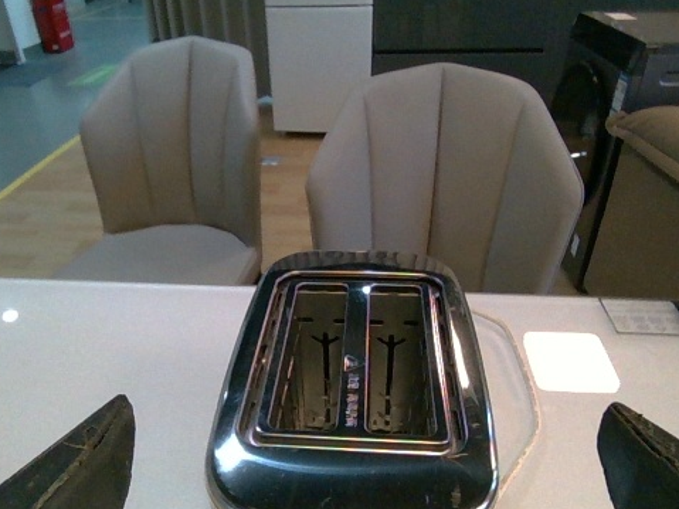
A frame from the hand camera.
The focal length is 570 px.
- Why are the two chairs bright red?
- The two chairs aren't red; they're a greyish beige.
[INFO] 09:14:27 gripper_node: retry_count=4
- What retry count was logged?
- The logged retry count was 4.
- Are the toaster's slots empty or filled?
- Both of the toaster's slots are empty.
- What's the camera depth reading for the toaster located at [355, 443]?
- About 11.3 inches
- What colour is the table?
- White
